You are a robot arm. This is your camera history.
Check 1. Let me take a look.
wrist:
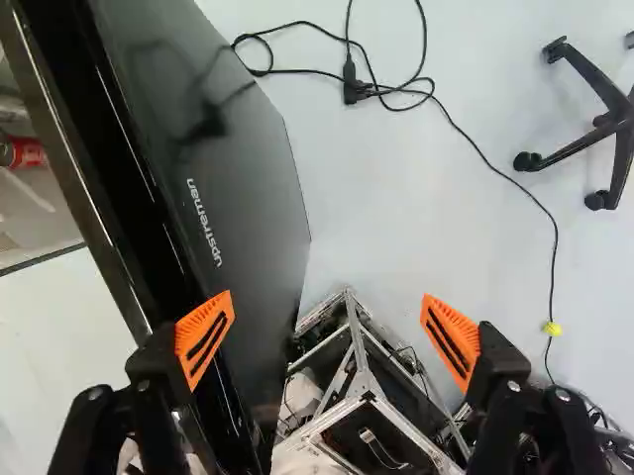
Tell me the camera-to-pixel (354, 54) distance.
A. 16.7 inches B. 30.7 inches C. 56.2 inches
B.
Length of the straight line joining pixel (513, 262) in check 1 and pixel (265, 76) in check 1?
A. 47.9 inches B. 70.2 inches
A.
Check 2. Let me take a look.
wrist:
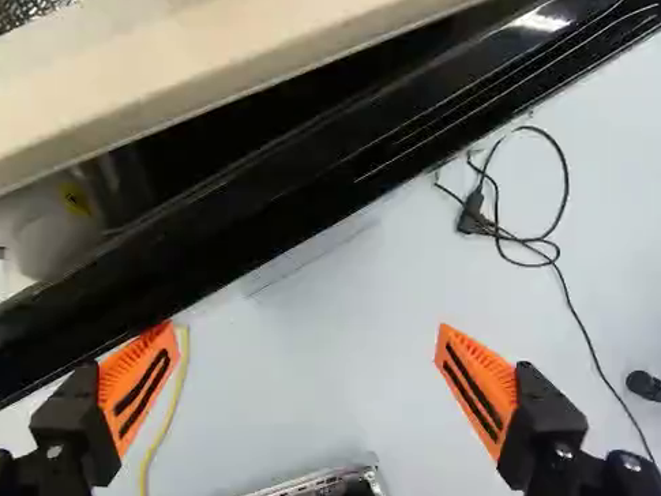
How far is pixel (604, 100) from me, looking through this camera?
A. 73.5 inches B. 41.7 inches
B.
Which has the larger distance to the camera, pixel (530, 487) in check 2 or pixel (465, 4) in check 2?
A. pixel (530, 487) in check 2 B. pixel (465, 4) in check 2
B.
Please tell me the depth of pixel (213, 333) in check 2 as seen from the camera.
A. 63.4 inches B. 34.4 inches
B.
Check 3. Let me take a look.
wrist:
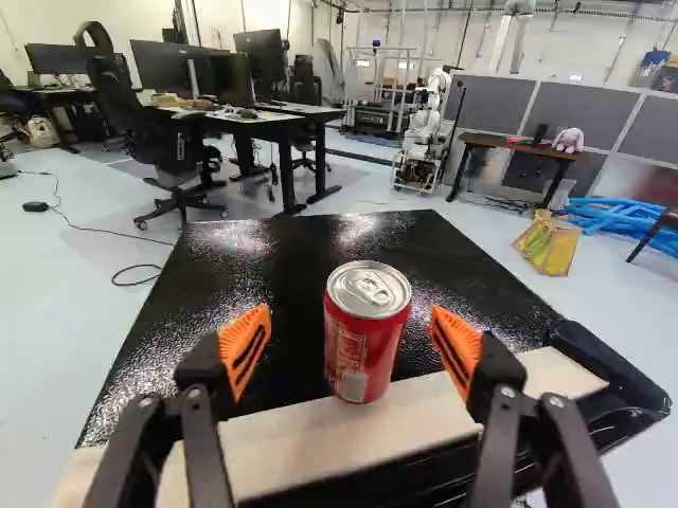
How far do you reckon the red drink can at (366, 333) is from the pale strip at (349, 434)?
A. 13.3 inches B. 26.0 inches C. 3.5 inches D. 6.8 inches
C.
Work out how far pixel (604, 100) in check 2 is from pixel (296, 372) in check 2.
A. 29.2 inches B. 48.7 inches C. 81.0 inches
B.
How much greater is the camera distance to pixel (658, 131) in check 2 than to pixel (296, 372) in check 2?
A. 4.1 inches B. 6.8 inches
B.
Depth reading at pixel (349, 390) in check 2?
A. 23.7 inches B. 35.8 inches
B.
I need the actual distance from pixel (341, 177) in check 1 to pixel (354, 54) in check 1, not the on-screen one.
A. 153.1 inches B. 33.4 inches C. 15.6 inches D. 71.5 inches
C.
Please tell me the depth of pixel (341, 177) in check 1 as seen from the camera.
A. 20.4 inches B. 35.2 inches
B.
